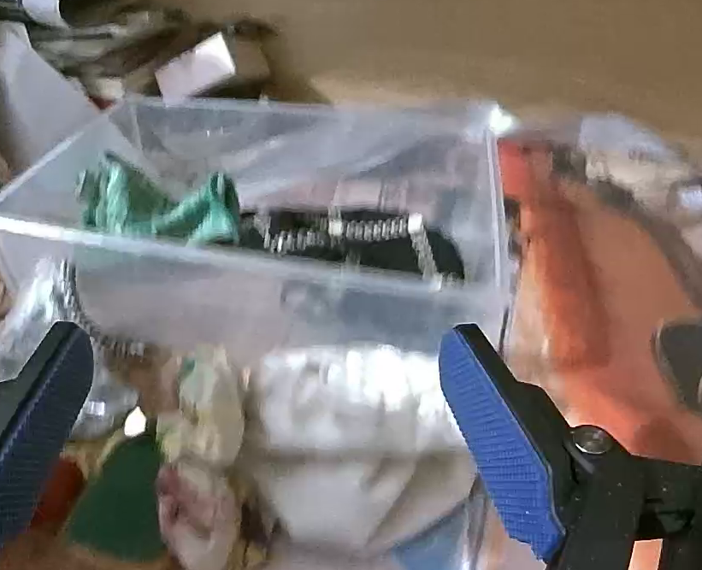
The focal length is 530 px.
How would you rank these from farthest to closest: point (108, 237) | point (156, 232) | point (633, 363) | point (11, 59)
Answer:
point (11, 59), point (156, 232), point (633, 363), point (108, 237)

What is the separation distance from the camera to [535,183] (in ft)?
1.303

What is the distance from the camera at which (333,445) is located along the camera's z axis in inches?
6.88

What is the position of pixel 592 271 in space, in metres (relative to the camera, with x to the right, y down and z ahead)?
(0.153, -0.003, 0.309)

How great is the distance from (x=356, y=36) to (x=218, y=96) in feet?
0.409

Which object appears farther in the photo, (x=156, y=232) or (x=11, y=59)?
(x=11, y=59)

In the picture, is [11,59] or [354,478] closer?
[354,478]

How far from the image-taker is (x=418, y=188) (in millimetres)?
377

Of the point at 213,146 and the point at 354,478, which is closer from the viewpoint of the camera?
the point at 354,478

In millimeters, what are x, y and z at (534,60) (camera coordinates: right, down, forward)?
(151, -169, 373)

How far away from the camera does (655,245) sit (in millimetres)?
323

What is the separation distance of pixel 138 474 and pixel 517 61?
1.247 feet

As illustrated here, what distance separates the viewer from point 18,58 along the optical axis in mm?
327

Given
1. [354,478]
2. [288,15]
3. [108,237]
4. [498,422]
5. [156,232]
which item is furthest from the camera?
[288,15]

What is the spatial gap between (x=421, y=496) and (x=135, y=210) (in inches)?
8.76

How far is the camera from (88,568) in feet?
0.539

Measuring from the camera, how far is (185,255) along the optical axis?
0.679 feet

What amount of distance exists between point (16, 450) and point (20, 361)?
16.8 centimetres

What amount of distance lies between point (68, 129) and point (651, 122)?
475 mm

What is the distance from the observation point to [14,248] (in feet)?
0.754

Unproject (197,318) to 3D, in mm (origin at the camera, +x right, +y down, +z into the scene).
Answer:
(-70, 16, 236)

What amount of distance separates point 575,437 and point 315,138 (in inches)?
11.77

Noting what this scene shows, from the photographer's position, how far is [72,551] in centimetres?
16.9
